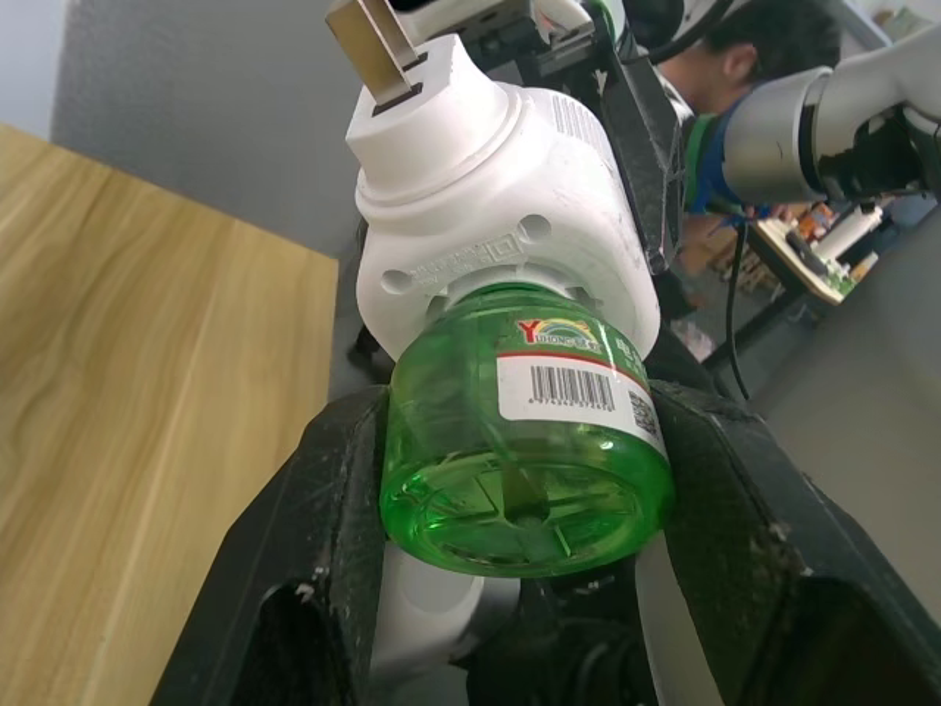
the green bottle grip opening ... 3.8 cm
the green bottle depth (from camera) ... 7.1 cm
